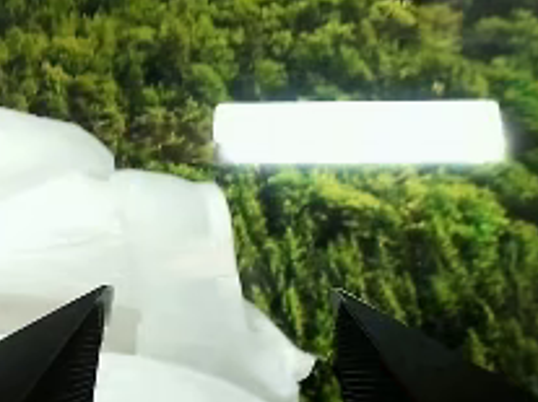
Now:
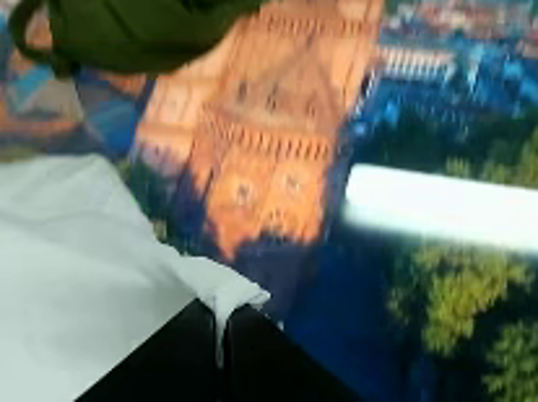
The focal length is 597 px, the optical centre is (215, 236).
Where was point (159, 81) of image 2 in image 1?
out of view
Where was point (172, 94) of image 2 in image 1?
out of view
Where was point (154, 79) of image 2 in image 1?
out of view
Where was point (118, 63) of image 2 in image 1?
out of view
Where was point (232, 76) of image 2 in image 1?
out of view
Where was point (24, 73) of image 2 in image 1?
out of view
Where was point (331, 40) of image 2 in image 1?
out of view
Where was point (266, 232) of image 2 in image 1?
out of view
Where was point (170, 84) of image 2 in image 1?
out of view
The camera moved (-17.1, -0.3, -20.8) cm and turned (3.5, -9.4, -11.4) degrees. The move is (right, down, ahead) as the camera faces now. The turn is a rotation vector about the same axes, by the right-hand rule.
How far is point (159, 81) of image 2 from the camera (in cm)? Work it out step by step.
Match in image 1: out of view, so can't triangulate
Depth by eye: about 74.4 cm
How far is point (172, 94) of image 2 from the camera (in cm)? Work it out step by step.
Match in image 1: out of view, so can't triangulate
Depth by eye: about 73.2 cm
